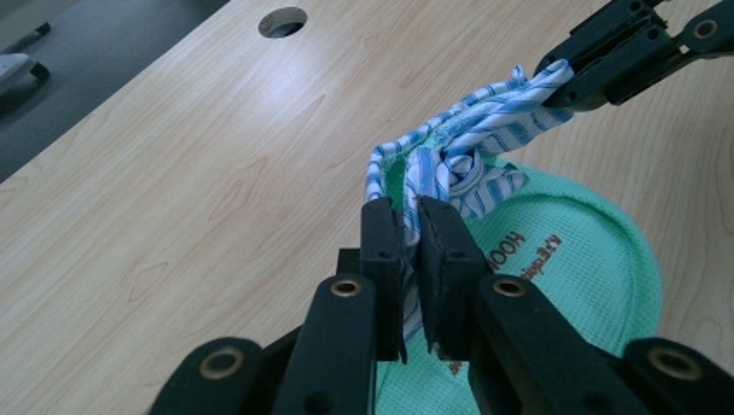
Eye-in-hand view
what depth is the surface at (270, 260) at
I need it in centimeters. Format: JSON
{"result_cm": 23.6}

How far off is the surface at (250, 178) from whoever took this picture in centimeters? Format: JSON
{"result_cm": 27.0}

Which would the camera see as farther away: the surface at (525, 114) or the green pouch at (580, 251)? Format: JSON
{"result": "green pouch at (580, 251)"}

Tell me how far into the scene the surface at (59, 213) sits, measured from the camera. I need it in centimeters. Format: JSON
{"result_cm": 28.1}

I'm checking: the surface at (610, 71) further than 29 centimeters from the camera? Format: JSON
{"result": false}

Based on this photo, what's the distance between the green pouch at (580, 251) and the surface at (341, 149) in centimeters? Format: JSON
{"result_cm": 16.5}

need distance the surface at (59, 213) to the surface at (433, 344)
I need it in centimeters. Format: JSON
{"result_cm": 31.7}

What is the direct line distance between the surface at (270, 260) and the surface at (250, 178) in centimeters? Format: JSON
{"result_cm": 6.8}

